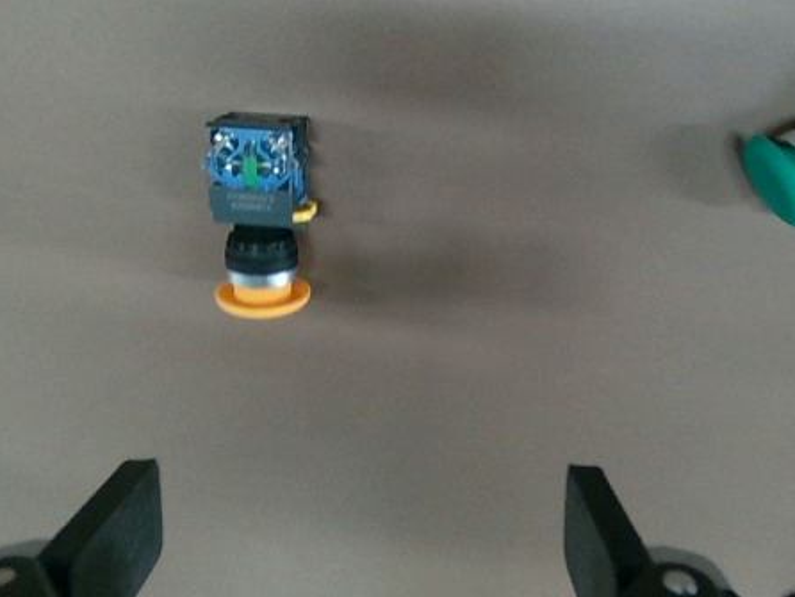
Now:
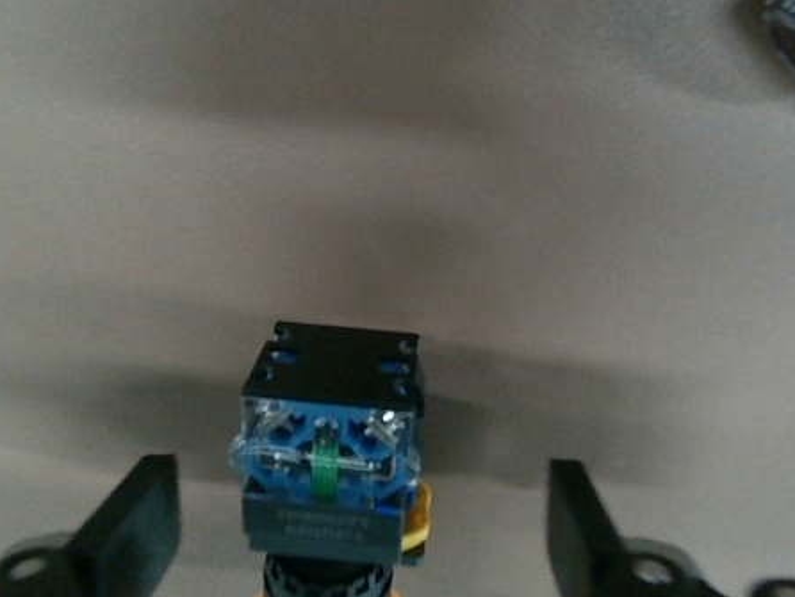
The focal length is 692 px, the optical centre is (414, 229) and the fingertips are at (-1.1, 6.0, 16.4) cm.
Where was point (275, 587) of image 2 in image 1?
[229, 250]
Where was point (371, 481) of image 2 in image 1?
[273, 175]
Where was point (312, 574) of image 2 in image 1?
[248, 237]
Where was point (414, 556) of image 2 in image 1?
[302, 226]
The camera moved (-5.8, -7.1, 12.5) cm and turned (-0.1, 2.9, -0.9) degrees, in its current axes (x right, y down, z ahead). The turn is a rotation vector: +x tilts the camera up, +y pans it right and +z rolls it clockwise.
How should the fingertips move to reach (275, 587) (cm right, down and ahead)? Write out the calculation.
In image 1: (229, 250)
Lens distortion: small
Without the rotation = (229, 250) rotated by (0.1, -2.9, 0.9) degrees = (191, 246)
Parallax in y = 246 − 587 = -341 px
Pixels from centre = 246 − 229 = 17 px
Depth = (focal length × move down − pixels from centre × move ahead) / parallax = (692 × (-7.1) − 17 × 12.5) / (-341) = (-4913.2 − 212.5) / (-341) = -5125.7 / (-341) = 15.0 cm
Right of the camera = (x − centre x) × depth / focal length = (275 − 414) × 15.0 / 692 = -3.0 cm
Down from the camera = (y − centre y) × depth / focal length = (587 − 229) × 15.0 / 692 = 7.8 cm
From the fingertips = (right, down, depth) − fingertips = (-3.0, 7.8, 15.0) − (-1.1, 6.0, 16.4) = (-1.9, 1.8, -1.4) cm
Would the fingertips close on that exact spot? maybe
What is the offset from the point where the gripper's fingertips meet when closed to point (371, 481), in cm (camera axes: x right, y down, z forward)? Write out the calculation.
In image 1: (273, 175)
Lens distortion: small
Without the rotation = (273, 175) rotated by (0.1, -2.9, 0.9) degrees = (237, 171)
Parallax in y = 171 − 481 = -310 px
Pixels from centre = 171 − 229 = -58 px
Depth = (focal length × move down − pixels from centre × move ahead) / parallax = (692 × (-7.1) − (-58) × 12.5) / (-310) = (-4913.2 − (-725)) / (-310) = -4188.2 / (-310) = 13.5 cm
Right of the camera = (x − centre x) × depth / focal length = (371 − 414) × 13.5 / 692 = -0.8 cm
Down from the camera = (y − centre y) × depth / focal length = (481 − 229) × 13.5 / 692 = 4.9 cm
From the fingertips = (right, down, depth) − fingertips = (-0.8, 4.9, 13.5) − (-1.1, 6.0, 16.4) = (0.3, -1.1, -2.9) cm
Would the fingertips close on that exact spot? maybe
